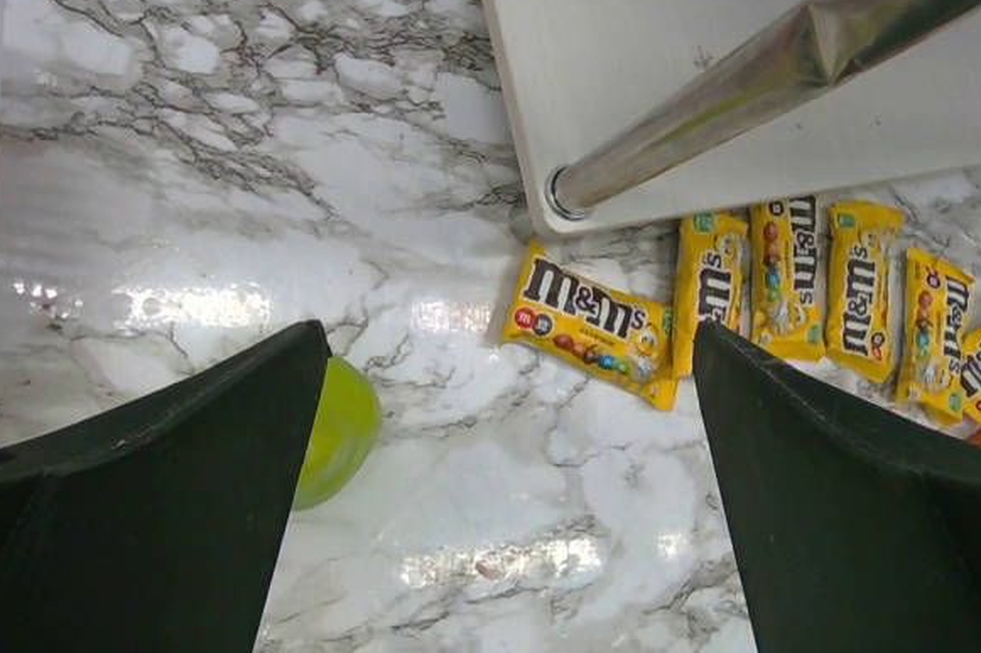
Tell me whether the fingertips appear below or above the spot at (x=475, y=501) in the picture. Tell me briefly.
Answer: In the picture, the fingertips are above the spot at (x=475, y=501).
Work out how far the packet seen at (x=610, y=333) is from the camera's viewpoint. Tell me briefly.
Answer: Estimated at 15.5 in.
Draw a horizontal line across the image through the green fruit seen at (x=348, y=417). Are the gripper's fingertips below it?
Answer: No.
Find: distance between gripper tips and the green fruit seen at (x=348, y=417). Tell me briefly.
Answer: I'd put it at 6.4 in.
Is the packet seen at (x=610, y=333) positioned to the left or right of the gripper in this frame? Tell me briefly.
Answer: From what I can see, right.
